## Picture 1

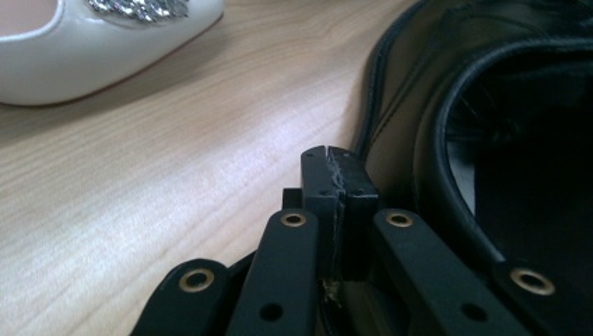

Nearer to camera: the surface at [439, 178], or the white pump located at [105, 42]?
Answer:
The surface at [439, 178]
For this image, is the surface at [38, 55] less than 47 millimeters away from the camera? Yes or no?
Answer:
No
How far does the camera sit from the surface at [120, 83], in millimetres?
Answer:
~148 millimeters
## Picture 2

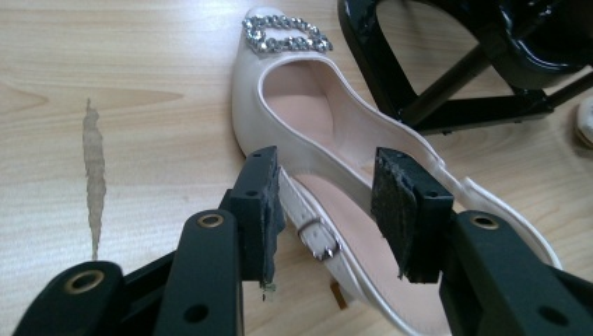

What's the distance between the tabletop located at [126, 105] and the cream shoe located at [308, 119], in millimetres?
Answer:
~117 millimeters
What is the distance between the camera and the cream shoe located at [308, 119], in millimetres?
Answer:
~220 millimeters
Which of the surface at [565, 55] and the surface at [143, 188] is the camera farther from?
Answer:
The surface at [565, 55]
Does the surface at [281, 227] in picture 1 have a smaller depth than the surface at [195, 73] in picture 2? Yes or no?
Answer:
Yes
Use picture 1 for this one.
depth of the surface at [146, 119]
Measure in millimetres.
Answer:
~145 millimeters
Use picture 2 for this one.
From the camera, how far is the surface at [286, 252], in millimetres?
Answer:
~181 millimeters
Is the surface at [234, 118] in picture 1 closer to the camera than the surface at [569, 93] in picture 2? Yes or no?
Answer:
Yes
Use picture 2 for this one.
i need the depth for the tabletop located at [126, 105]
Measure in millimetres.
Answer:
~182 millimeters
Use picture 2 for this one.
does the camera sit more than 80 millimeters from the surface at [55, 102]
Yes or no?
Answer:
Yes
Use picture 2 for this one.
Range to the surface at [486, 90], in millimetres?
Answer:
~353 millimeters
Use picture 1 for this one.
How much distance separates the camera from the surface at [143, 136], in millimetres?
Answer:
~142 millimeters
